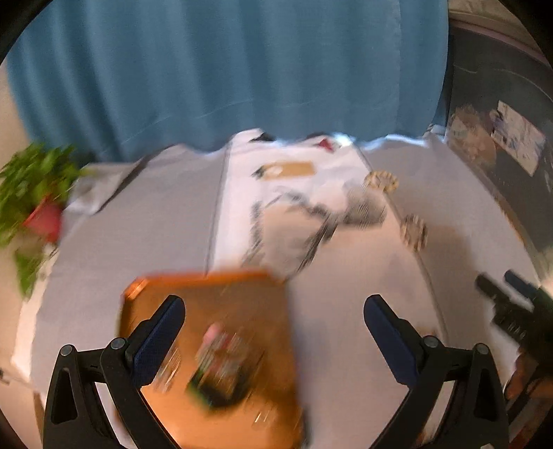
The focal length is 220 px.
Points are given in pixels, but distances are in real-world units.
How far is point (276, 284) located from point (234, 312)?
67mm

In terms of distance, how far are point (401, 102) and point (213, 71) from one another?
0.471 m

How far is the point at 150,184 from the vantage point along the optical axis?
47.7cm

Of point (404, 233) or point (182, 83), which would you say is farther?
point (182, 83)

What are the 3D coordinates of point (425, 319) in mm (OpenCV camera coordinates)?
(202, 126, 219)

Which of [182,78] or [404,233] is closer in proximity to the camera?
[404,233]

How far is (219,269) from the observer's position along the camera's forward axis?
0.304m

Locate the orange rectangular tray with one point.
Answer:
(237,294)

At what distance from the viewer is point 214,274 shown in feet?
0.929

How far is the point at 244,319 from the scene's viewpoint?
0.828 ft

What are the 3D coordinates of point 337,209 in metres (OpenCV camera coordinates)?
(0.105, -0.026, 0.362)

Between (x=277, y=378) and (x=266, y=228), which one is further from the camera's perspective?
(x=266, y=228)

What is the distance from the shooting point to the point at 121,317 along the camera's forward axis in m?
0.238

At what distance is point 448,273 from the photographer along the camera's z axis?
0.255 metres

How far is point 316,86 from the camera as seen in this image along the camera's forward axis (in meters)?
0.408

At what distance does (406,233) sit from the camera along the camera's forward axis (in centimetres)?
31.4

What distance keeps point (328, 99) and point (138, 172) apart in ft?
1.823

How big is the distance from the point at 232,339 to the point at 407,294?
24.2 centimetres
